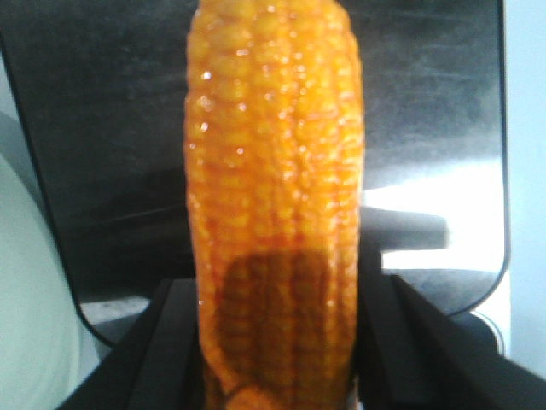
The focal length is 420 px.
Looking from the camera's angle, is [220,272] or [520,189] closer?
[220,272]

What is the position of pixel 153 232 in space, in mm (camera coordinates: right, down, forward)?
(-37, 12, 133)

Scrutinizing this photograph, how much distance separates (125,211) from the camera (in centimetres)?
13.2

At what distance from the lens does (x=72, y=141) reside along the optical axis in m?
0.13

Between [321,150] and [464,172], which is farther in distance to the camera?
[464,172]

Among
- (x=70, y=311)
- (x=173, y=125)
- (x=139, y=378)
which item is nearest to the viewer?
(x=139, y=378)

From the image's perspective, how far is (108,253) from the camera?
0.14 meters

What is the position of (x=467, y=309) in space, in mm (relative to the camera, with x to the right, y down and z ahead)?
(64, 37, 137)

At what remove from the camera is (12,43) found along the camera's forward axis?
12.2 centimetres

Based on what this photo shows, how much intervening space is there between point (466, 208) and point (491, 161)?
0.052ft

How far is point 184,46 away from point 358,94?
0.177 feet

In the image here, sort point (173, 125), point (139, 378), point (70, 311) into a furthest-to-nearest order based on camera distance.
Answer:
1. point (70, 311)
2. point (173, 125)
3. point (139, 378)

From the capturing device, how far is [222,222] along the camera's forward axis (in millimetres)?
94

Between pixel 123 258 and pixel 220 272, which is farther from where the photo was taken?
pixel 123 258

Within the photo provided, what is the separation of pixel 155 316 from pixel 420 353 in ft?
0.19

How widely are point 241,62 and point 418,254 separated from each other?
0.272ft

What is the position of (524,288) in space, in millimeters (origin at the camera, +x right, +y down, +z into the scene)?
(103, 38, 173)

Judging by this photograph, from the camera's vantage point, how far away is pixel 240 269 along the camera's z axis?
95 millimetres

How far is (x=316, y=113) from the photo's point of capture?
0.302ft

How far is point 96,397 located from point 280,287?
0.135 ft

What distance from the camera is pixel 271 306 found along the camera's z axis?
3.74 inches

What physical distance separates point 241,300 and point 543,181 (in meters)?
0.14

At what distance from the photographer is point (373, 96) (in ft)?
0.40
